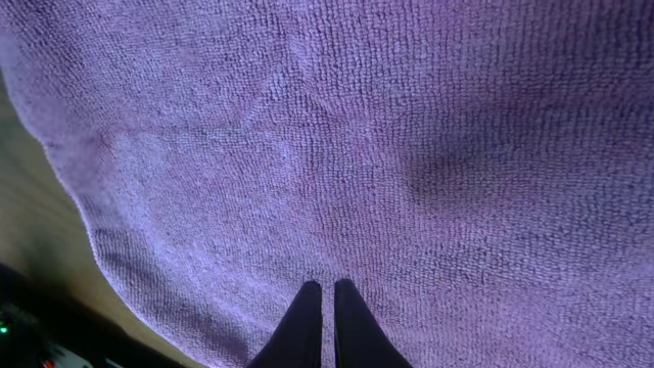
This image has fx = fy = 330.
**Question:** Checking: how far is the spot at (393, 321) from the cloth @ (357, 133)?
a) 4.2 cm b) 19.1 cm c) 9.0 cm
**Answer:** c

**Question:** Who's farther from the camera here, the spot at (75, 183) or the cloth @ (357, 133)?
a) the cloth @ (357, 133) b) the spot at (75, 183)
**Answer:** b

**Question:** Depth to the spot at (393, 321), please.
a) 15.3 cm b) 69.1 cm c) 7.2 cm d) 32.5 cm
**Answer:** a

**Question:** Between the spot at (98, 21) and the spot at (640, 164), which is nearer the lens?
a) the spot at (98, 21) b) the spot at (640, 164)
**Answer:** b

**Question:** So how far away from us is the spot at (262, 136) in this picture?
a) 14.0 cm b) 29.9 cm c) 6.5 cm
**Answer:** a

